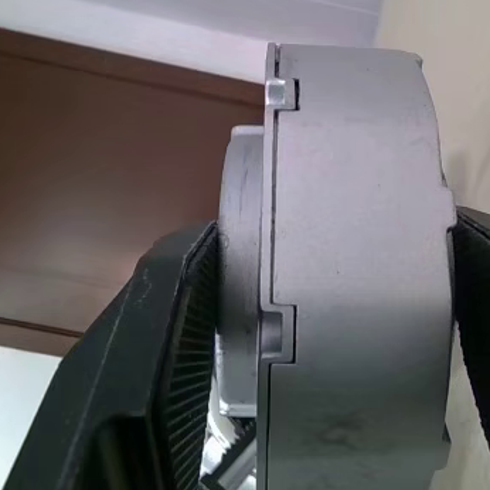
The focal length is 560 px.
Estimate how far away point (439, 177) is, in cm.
9.0
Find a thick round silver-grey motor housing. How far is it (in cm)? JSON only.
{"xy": [336, 215], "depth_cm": 8.5}
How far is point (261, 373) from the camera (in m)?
0.080
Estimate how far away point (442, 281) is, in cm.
8.2
